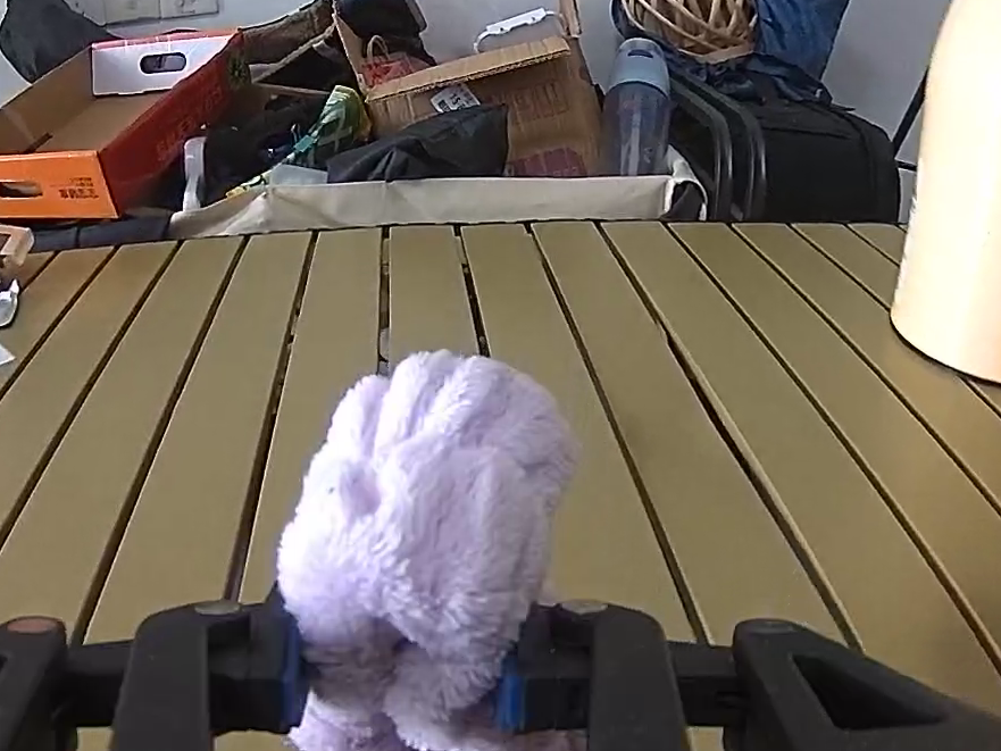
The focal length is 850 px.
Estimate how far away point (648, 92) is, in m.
0.843
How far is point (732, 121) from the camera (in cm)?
73.2
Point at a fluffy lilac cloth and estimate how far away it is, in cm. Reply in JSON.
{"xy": [410, 565], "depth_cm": 10.6}
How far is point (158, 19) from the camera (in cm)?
116.7
